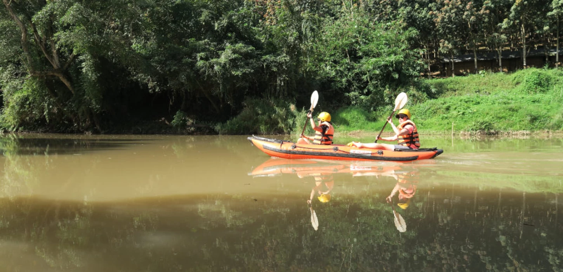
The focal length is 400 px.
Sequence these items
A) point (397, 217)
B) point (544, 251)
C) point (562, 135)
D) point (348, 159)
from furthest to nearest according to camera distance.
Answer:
point (562, 135)
point (348, 159)
point (397, 217)
point (544, 251)

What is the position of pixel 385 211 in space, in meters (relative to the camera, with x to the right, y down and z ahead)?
(1.17, 0.85, 4.53)

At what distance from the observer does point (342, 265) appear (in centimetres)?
311

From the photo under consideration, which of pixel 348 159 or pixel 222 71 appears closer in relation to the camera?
pixel 348 159

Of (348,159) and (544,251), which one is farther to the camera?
(348,159)

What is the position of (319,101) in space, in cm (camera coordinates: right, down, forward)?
(192, -175, 2048)

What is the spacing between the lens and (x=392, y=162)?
8.54 meters

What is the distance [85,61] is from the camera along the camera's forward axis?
52.5 ft

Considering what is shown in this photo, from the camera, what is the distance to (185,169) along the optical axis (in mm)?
7824

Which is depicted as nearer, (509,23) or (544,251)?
(544,251)

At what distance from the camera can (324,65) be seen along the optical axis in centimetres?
2148

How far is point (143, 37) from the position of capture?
59.9 feet

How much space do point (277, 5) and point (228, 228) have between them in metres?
19.9

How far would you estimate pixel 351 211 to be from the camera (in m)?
4.57

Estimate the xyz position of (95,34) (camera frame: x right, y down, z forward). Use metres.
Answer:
(-7.02, -3.85, 15.23)

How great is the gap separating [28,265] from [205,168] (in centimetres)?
479

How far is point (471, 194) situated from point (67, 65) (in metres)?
17.1

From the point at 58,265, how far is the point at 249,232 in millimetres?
1586

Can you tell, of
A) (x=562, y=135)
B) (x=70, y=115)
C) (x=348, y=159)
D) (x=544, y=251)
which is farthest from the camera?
(x=70, y=115)

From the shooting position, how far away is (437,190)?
5.73 meters

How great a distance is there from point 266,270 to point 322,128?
6531 mm

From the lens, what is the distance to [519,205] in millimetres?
4727

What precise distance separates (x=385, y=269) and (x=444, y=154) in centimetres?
746
